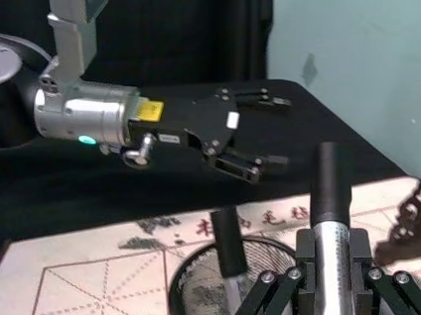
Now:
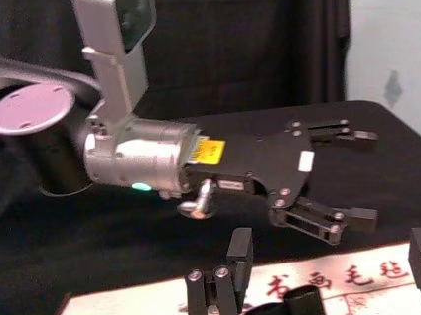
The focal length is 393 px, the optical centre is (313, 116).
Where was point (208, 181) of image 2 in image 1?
[149, 135]
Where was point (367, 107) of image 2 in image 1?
[286, 85]
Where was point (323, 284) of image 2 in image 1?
[244, 225]
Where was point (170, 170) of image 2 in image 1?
[116, 124]
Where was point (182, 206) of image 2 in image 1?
[127, 154]
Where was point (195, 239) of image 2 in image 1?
[129, 193]
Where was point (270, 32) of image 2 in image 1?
[196, 10]
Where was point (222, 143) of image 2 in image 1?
[161, 104]
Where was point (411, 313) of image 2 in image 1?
hidden
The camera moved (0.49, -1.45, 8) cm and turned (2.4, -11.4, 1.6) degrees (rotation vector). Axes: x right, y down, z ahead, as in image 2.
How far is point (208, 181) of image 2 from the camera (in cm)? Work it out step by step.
Same point in image 1: (149, 135)
Lens distortion: small
With the camera's turn undone = (149, 135) rotated by (-2.4, 11.4, -1.6) degrees = (235, 153)
Parallax in y = 153 - 181 = -28 px
Pixels from centre = 153 - 116 = 37 px
Depth = (focal length * move down - pixels from centre * move ahead) / parallax = (393 * (-1.45) - 37 * 8) / (-28) = (-569.85 - 296) / (-28) = -865.85 / (-28) = 30.9 cm
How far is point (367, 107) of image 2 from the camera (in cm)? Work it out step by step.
Same point in image 1: (286, 85)
Lens distortion: small
With the camera's turn undone = (286, 85) rotated by (-2.4, 11.4, -1.6) degrees = (364, 101)
Parallax in y = 101 - 107 = -6 px, too small to triangulate
Depth by eye ~ 78.5 cm
